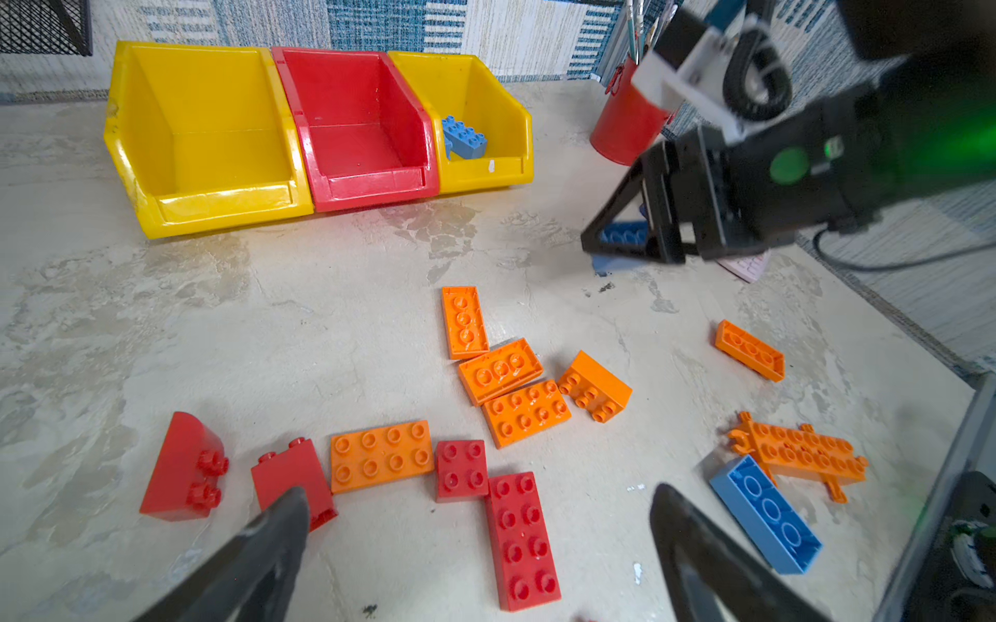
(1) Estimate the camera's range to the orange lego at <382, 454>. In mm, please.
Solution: 228 mm.
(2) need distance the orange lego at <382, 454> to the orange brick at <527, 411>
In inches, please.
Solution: 4.3 in.
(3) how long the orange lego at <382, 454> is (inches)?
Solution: 2.5 in.
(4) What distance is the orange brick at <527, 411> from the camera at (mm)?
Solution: 267 mm.
